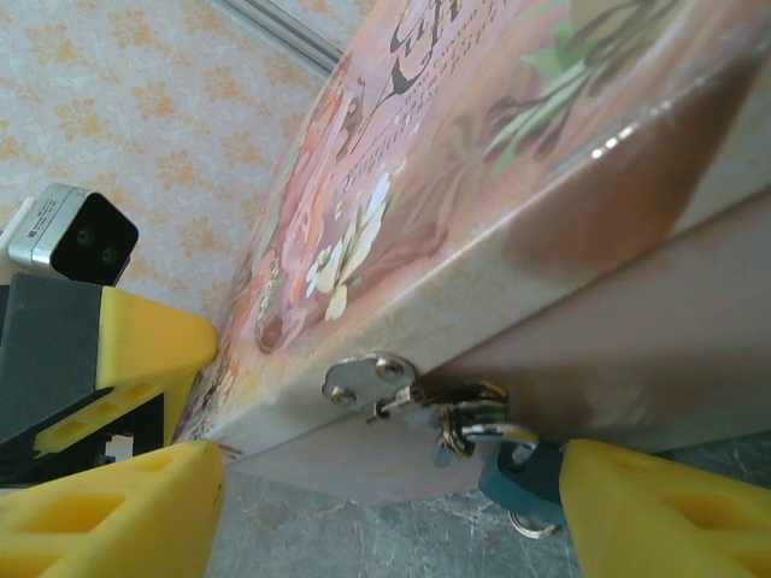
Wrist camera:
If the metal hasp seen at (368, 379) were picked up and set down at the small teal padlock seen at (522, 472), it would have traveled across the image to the right.
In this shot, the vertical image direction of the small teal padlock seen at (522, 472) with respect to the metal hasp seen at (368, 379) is down.
